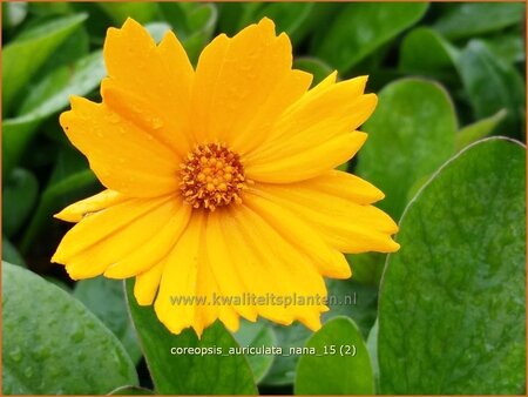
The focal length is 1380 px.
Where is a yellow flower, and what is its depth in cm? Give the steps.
Position in the image: (220, 179)
Edges: (65, 113), (396, 249)
Span in pixels = √((396 − 65)² + (249 − 113)²) = 358 px
True span ≈ 4.7 cm
Depth = focal length × true span ÷ span in pixels = 1380 × 4.7 ÷ 358 = 18.1 cm
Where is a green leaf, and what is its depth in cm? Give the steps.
Position in the image: (406, 139)
Edges: (379, 207), (430, 82)
Span in pixels = √((430 − 379)² + (207 − 82)²) = 135 px
True span ≈ 2.3 cm
Depth = focal length × true span ÷ span in pixels = 1380 × 2.3 ÷ 135 = 23.5 cm
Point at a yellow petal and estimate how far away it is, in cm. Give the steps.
Position in the image: (336, 216)
Edges: (261, 184), (398, 244)
Span in pixels = √((398 − 261)² + (244 − 184)²) = 150 px
True span ≈ 2.0 cm
Depth = focal length × true span ÷ span in pixels = 1380 × 2.0 ÷ 150 = 18.4 cm
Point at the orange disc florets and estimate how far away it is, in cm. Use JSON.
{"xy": [211, 176], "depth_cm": 18.6}
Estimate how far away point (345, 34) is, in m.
0.27
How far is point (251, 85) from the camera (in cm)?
17.8
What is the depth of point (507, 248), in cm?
20.3
